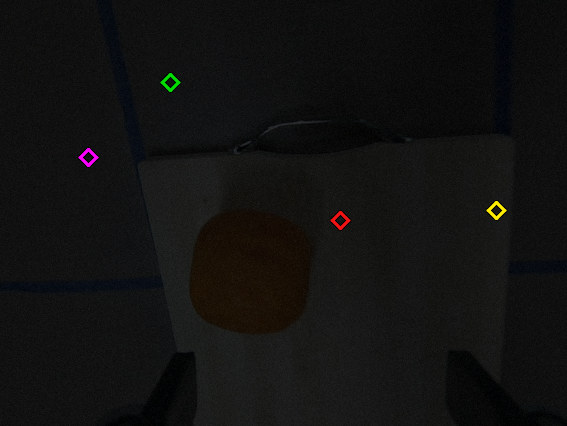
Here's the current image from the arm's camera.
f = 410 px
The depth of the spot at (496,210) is 25.3 centimetres.
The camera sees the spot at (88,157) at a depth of 28.0 centimetres.
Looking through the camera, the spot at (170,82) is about 25.6 centimetres away.
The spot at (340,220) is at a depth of 26.7 centimetres.
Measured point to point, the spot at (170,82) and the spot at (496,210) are 21.7 centimetres apart.
